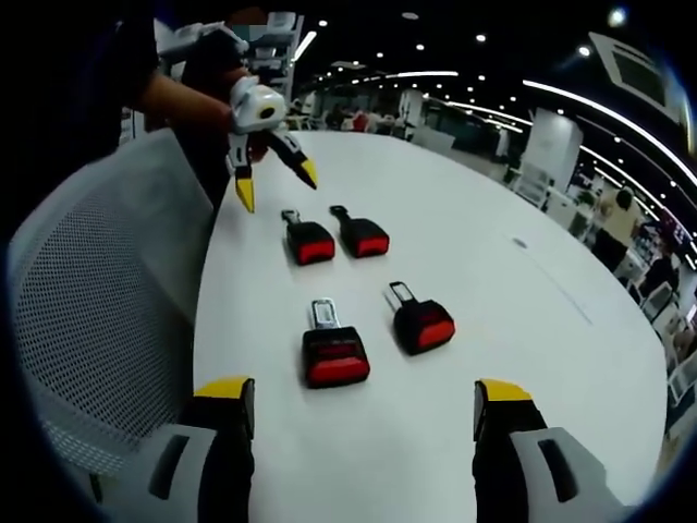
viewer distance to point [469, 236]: 42.7 centimeters.
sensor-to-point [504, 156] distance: 423.5 centimeters.
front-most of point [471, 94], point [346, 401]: Point [346, 401].
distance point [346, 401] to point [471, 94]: 681.4 centimeters.
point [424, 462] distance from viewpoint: 12.7 centimeters.
